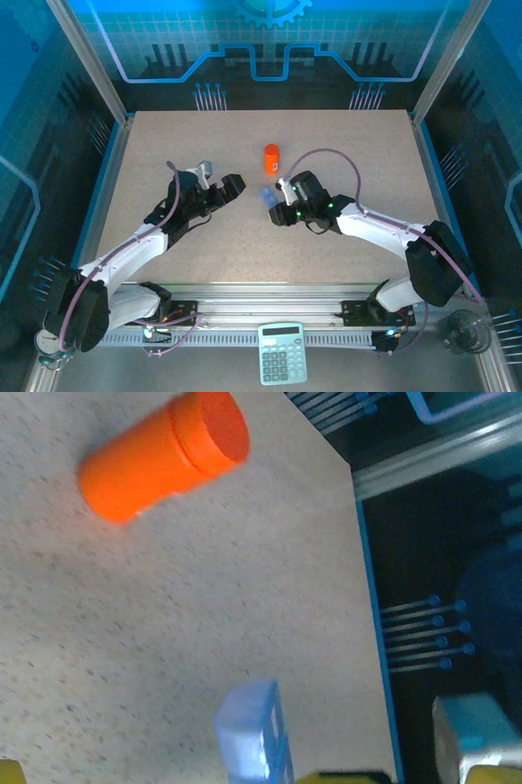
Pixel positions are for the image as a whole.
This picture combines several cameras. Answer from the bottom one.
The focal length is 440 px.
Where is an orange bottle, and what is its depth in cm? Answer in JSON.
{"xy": [163, 454], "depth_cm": 25.2}
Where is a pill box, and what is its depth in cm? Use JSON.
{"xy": [253, 767], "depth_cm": 17.2}
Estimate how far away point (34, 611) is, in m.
0.251
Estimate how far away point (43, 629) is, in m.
0.254
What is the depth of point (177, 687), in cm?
33.3
